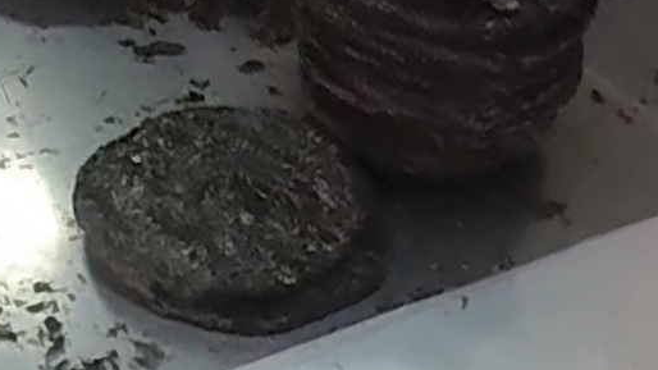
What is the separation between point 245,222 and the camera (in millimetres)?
579

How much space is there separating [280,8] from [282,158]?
25.2cm

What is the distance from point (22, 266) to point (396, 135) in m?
0.30

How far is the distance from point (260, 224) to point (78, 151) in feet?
0.60

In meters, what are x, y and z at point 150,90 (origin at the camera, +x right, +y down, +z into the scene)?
(-0.156, -0.083, 0.740)

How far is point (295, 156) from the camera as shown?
63.9 cm

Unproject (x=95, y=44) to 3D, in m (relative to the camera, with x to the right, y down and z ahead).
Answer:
(-0.216, -0.130, 0.782)

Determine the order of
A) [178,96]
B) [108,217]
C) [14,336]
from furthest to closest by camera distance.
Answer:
1. [178,96]
2. [108,217]
3. [14,336]

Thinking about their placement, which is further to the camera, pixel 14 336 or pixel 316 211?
pixel 316 211

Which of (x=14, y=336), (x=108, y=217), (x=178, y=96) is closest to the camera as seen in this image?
(x=14, y=336)

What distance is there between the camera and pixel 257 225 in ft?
1.90

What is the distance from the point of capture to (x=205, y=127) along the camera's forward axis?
656 mm

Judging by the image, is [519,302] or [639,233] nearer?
[519,302]

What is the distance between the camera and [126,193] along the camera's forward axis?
58.7 cm

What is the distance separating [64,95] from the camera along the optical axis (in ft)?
2.35

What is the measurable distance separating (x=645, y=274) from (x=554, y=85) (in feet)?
0.50

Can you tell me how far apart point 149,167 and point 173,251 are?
9.1 centimetres

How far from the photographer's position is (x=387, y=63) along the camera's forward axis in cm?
59.9

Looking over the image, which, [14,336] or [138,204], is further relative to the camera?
[138,204]

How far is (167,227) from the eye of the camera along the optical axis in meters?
0.56

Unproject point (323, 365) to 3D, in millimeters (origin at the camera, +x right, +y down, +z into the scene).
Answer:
(-3, 102, 481)

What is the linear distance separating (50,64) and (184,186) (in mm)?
238

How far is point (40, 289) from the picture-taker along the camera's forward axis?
543 mm
